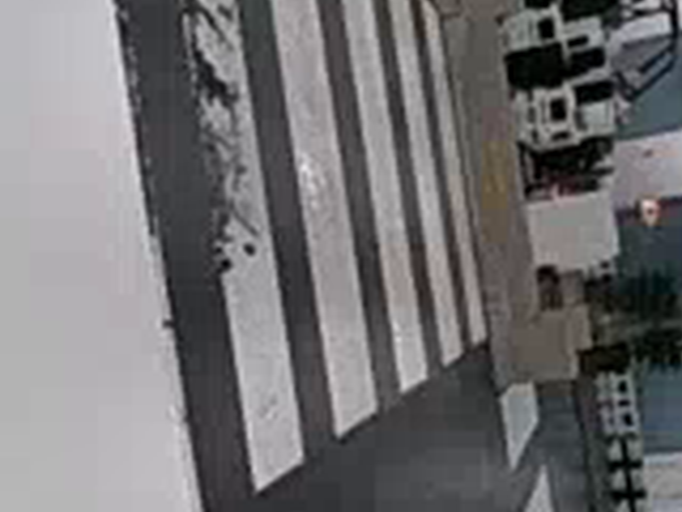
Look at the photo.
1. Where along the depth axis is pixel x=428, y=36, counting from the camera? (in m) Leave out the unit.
6.00
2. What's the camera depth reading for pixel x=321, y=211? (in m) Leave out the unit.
3.43
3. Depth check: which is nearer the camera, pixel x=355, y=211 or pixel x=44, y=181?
pixel x=44, y=181
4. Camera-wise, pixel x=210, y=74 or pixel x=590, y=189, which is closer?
pixel x=210, y=74
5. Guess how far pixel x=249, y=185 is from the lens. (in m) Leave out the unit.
2.81
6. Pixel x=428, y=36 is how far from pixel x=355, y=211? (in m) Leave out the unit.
2.49
